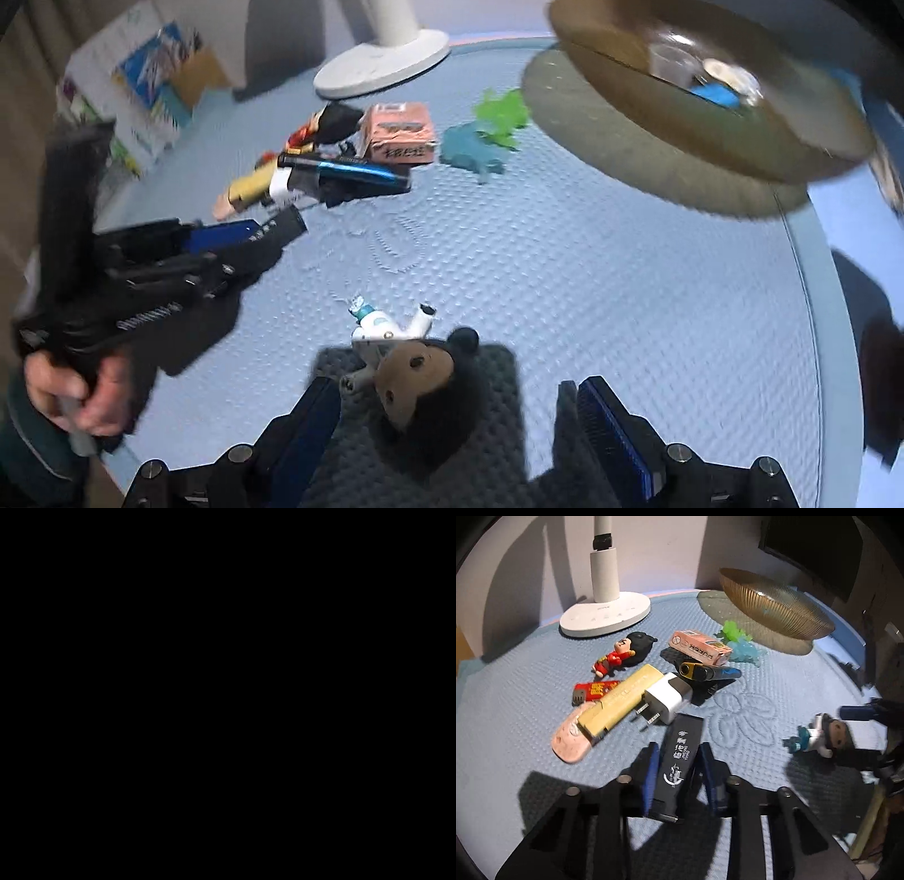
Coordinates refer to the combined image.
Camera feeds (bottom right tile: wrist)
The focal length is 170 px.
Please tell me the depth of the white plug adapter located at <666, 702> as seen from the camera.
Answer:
12 cm
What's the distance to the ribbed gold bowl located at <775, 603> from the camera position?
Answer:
18 cm
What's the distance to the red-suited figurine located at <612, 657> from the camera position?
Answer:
16 cm
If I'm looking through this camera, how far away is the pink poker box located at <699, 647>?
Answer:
16 cm
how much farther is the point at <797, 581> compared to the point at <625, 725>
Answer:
31 cm
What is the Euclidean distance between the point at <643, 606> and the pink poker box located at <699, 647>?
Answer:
14 cm
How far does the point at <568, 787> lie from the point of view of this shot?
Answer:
10 cm
